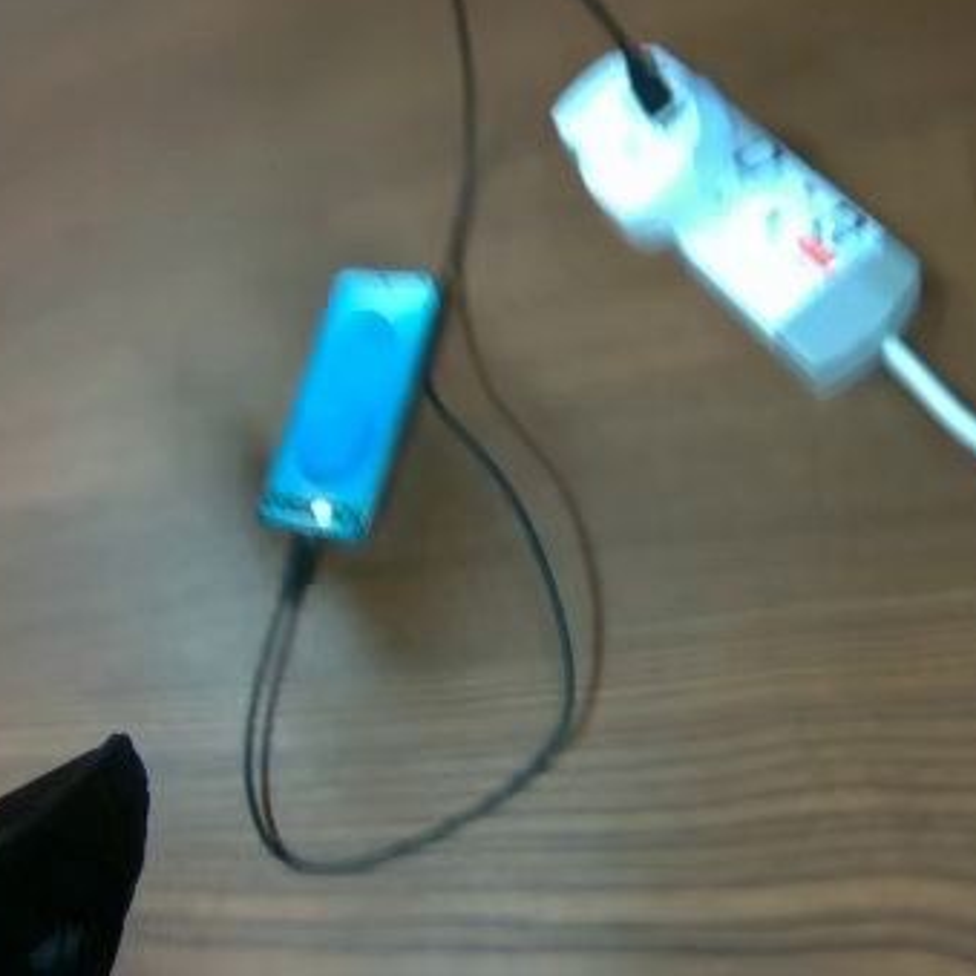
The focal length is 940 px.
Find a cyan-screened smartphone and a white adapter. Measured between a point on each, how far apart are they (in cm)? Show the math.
Cyan-screened smartphone: at (358, 390), depth ≈ 48.9 cm
White adapter: at (698, 182), depth ≈ 42.0 cm
Difference in the image plane ≈ 19.2 cm
Depth difference = 48.9 - 42.0 = 6.9 cm
Total distance = √(difference in the image plane² + depth difference²) = √(19.2² + 6.9²) = 20.4 cm
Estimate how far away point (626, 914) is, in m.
0.369
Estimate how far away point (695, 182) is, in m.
0.418
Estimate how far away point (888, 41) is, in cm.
45.7
